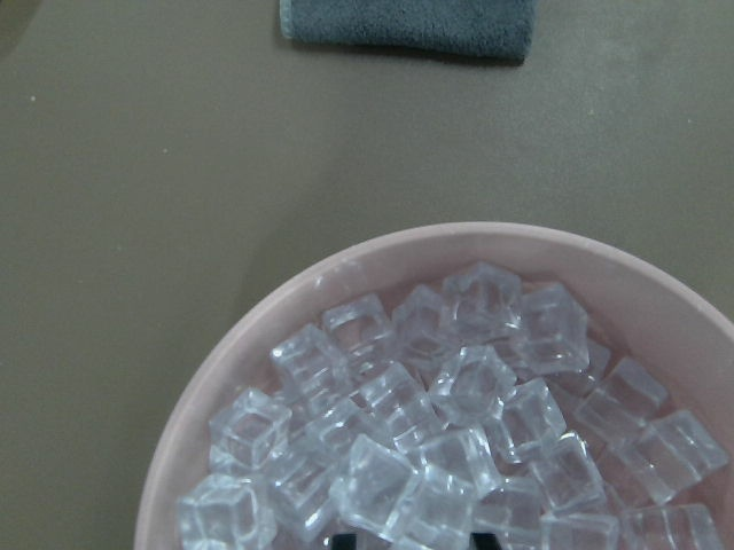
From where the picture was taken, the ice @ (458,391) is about 7.7 in away.
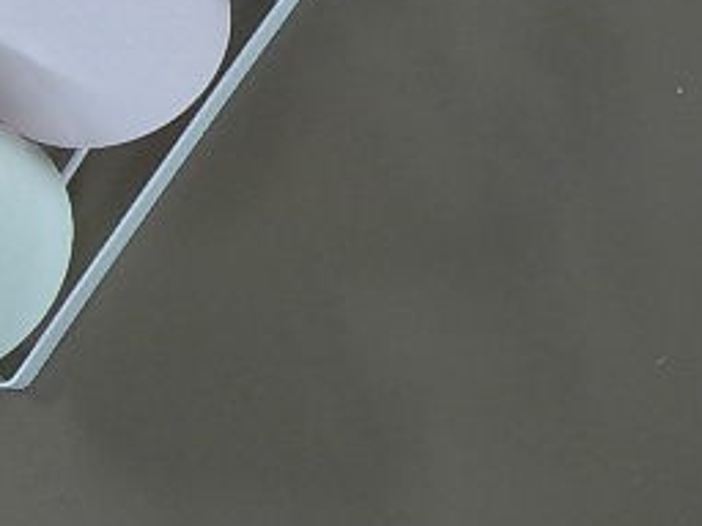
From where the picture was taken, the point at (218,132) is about 17.8 in away.
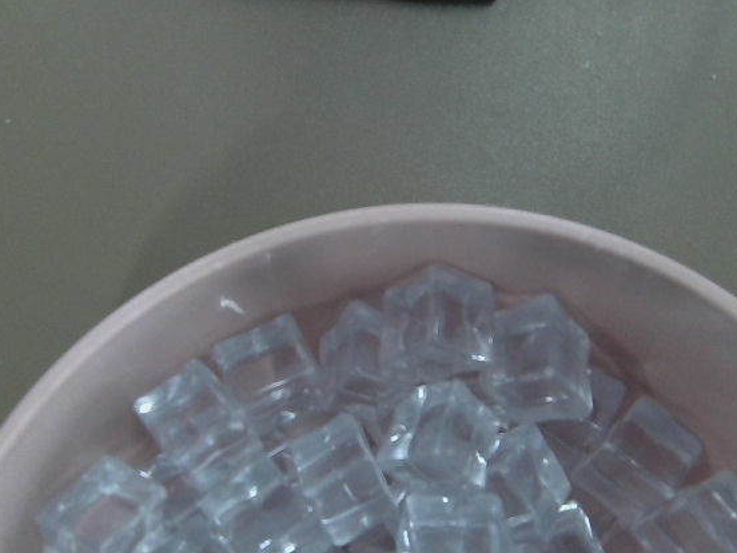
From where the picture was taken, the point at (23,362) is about 8.4 in away.
